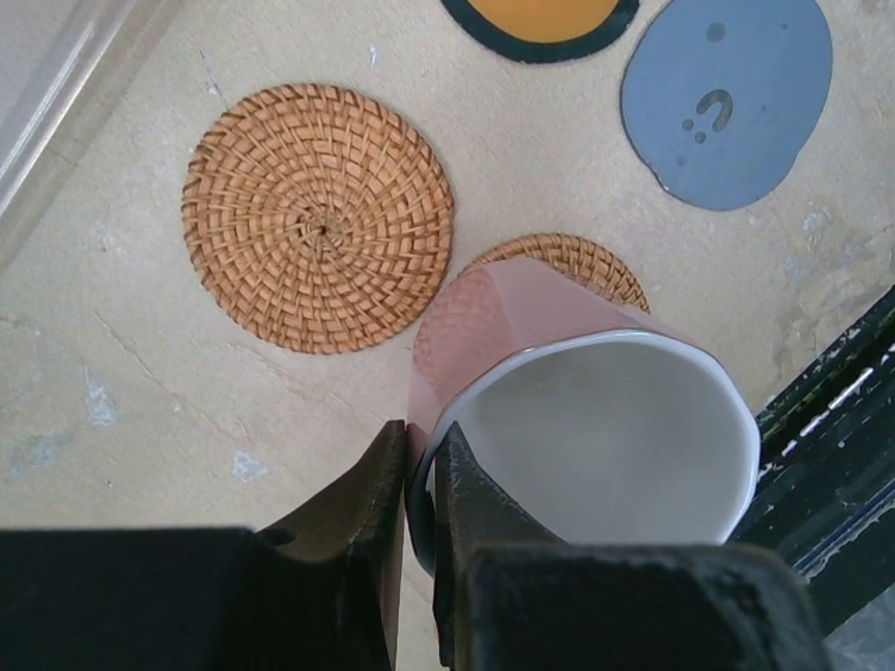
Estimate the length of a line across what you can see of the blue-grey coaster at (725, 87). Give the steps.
Real size ≈ 8.4 cm
Opposite edges: (621, 105), (824, 105)
Size in pixels = 824 - 621 = 203 px
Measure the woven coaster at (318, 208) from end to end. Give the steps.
Real size ≈ 10.7 cm
Opposite edges: (184, 197), (451, 241)
Size in pixels = √((451 - 184)² + (241 - 197)²) = 271 px
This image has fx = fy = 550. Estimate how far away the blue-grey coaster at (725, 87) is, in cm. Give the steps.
Distance from the camera = focal length · real size / size in pixels = 550 · 8.4 / 203 = 22.8 cm
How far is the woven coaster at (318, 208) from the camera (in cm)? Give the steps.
Distance from the camera = focal length · real size / size in pixels = 550 · 10.7 / 271 = 21.7 cm
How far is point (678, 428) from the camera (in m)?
0.149
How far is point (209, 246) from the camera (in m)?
0.220
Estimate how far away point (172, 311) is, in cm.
23.1
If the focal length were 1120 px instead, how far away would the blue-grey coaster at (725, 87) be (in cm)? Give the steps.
Distance from the camera = focal length · real size / size in pixels = 1120 · 8.4 / 203 = 46.3 cm
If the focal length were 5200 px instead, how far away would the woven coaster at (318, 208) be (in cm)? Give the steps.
Distance from the camera = focal length · real size / size in pixels = 5200 · 10.7 / 271 = 205.3 cm
